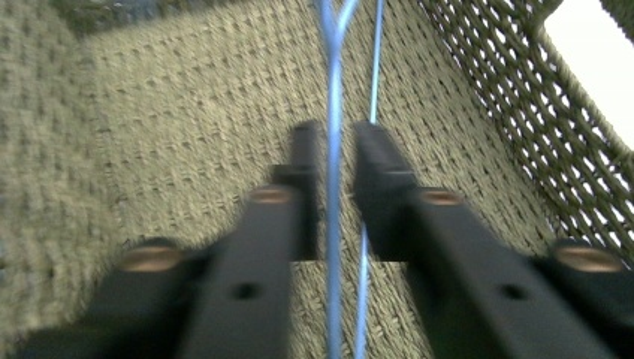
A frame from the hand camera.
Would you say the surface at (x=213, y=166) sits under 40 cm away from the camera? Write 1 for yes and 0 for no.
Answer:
1
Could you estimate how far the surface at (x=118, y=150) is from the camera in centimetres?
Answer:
roughly 19.1 cm
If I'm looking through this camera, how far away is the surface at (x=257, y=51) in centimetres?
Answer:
roughly 22.7 cm
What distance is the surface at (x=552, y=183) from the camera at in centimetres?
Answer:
roughly 19.8 cm
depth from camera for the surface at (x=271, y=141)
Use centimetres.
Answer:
roughly 20.4 cm
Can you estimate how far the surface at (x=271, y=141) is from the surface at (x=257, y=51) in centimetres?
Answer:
roughly 7.1 cm
